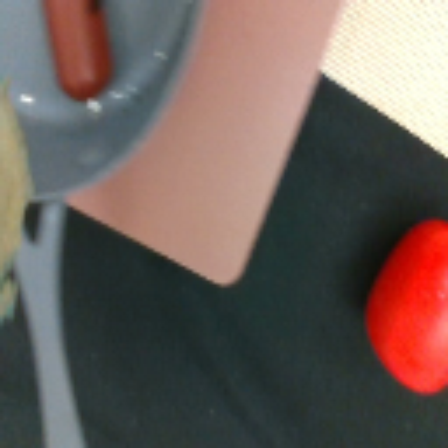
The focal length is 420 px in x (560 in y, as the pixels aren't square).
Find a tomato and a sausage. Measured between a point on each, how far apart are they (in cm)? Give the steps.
Tomato: pixel (407, 313), depth ≈ 20.5 cm
Sausage: pixel (78, 29), depth ≈ 15.1 cm
Gap in the image plane ≈ 16.1 cm
Depth gap = 20.5 − 15.1 = 5.4 cm
Total distance = √(gap in the image plane² + depth gap²) = √(16.1² + 5.4²) = 17.0 cm
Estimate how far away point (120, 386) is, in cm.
25.3
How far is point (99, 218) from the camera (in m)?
0.182
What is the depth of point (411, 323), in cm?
20.5
